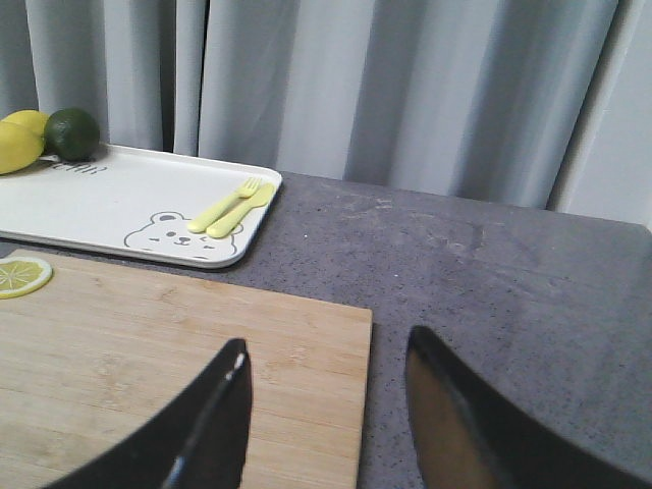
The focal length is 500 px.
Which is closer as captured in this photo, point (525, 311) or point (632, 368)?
point (632, 368)

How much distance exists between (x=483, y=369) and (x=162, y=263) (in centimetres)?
30.9

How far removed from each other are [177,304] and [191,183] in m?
0.283

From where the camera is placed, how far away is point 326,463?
0.294m

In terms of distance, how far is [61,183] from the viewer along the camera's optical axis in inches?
24.05

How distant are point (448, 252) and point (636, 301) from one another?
7.66 inches

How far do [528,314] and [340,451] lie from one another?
0.267 m

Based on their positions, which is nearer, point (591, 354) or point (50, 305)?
point (50, 305)

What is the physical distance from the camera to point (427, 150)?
29.10 inches

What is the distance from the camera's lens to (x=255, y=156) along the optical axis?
79.3cm

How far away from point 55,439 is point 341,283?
0.277 m

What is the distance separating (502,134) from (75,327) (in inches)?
23.81

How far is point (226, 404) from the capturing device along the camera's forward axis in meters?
0.086

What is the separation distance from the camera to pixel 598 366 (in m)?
0.427

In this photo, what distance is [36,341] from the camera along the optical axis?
14.04 inches

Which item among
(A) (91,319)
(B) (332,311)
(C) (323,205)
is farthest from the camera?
(C) (323,205)

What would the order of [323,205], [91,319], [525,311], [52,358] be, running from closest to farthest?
[52,358]
[91,319]
[525,311]
[323,205]

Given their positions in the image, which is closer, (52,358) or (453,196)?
(52,358)

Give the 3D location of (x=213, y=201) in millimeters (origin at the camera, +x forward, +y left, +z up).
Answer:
(621, 135, 39)

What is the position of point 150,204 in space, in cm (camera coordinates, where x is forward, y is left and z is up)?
(59.3, 20.3, 3.4)

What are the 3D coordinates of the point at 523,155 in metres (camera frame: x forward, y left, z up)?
(0.727, -0.289, 0.112)

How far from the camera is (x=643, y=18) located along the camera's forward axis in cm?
59.9

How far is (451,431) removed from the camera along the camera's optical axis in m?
0.079
